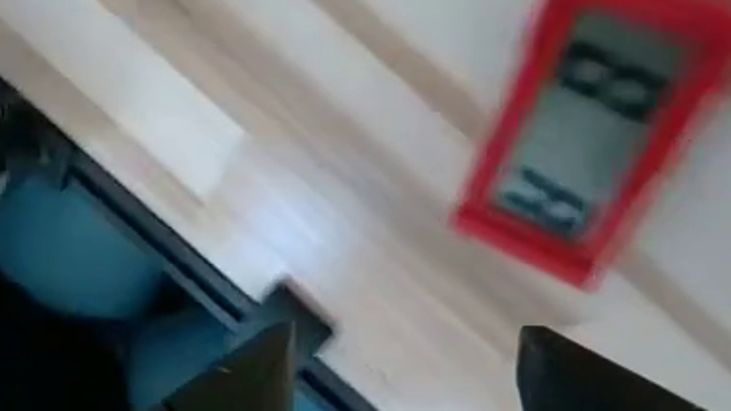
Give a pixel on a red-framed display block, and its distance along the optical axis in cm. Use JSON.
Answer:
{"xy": [600, 115], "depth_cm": 12.2}

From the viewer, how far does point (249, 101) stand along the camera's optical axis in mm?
172

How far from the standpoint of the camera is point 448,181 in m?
0.16

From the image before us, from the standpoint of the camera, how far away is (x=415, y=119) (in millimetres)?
153

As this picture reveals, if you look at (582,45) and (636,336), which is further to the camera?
(636,336)

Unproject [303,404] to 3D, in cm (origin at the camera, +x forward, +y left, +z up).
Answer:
(22.6, 2.3, -7.3)

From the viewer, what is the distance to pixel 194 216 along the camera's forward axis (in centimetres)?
20.3

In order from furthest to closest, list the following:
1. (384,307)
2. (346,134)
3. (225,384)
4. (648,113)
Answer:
(384,307) → (346,134) → (648,113) → (225,384)

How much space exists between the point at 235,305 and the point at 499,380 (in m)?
0.09

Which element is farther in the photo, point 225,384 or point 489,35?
point 489,35

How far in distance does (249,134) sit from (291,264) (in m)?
0.04

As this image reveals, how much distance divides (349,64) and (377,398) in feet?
0.37

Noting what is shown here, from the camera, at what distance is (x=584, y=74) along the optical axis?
0.394 feet

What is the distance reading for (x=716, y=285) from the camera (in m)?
0.14

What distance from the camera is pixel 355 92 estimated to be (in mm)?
157

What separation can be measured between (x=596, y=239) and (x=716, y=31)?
0.05 metres

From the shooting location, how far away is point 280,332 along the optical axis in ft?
0.33

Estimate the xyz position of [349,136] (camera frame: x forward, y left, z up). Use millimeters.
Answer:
(164, 4, 17)
